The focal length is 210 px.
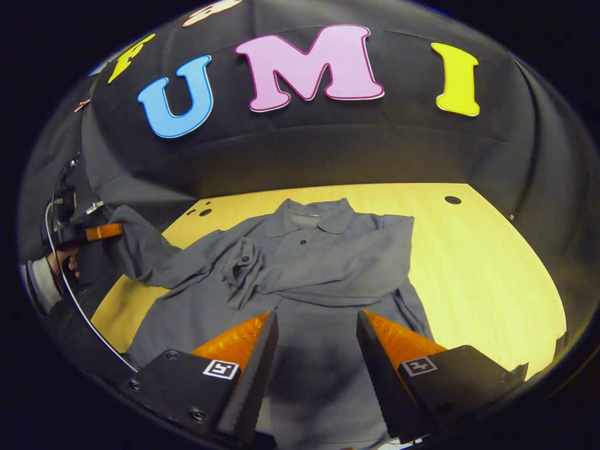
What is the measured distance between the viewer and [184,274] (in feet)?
1.228

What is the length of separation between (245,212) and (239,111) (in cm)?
35.2

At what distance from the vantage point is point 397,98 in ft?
1.249

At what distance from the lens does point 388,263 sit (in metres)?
0.284

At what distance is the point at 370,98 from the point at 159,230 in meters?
0.878

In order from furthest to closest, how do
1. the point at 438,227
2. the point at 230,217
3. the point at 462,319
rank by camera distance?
the point at 230,217
the point at 438,227
the point at 462,319

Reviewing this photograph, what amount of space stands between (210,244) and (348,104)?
530 millimetres

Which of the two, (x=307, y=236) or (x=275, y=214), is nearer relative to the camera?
(x=307, y=236)

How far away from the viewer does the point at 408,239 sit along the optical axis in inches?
13.09

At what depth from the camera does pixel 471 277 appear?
0.247m

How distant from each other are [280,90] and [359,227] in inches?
17.50

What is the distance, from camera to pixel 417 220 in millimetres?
426

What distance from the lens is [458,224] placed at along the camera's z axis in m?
0.378

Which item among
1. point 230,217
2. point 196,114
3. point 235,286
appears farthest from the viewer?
point 230,217

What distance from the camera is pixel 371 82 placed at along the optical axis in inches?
14.11

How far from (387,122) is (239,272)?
54.9cm

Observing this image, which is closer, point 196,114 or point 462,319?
point 462,319

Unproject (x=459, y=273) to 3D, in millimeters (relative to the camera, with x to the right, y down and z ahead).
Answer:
(284, 97, 264)

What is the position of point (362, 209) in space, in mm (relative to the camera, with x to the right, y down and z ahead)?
(164, -49, 511)

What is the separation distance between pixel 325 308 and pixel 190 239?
1.529ft

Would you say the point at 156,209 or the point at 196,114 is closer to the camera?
the point at 196,114

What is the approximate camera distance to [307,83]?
0.387m

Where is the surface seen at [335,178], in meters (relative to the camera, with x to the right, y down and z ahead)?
(0.112, -0.171, 0.623)
